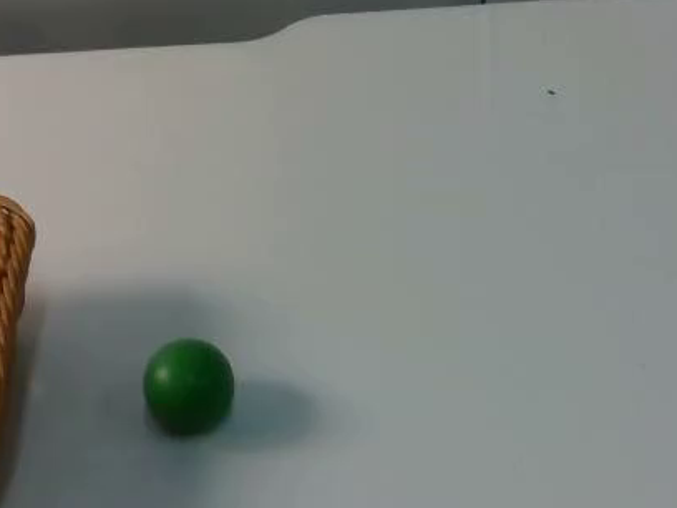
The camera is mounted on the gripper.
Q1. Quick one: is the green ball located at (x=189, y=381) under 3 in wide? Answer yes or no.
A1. Yes.

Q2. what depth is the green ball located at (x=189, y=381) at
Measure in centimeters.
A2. The green ball located at (x=189, y=381) sits about 47.0 cm away.

